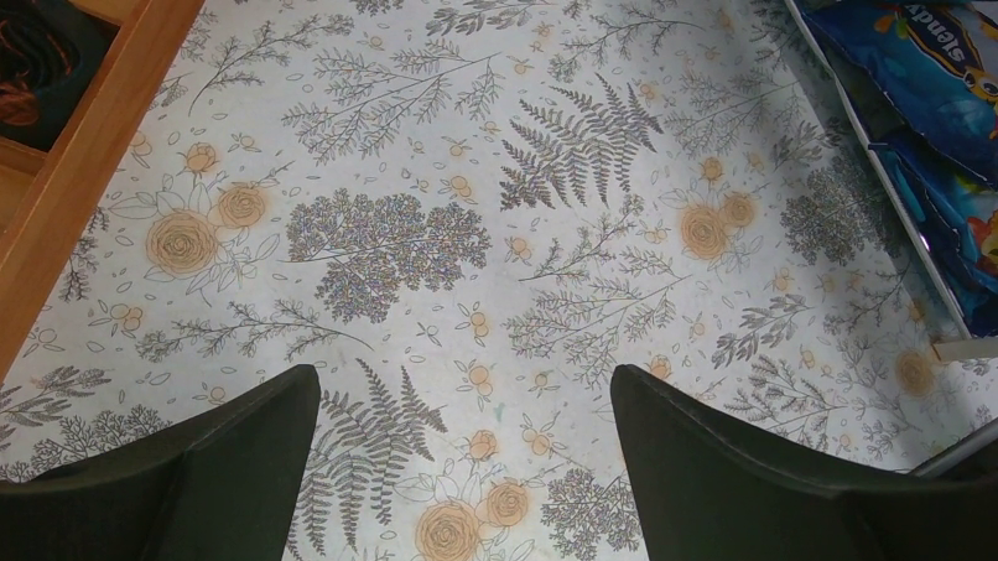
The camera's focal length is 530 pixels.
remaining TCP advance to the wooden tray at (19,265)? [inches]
3.9 in
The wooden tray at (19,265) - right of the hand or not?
No
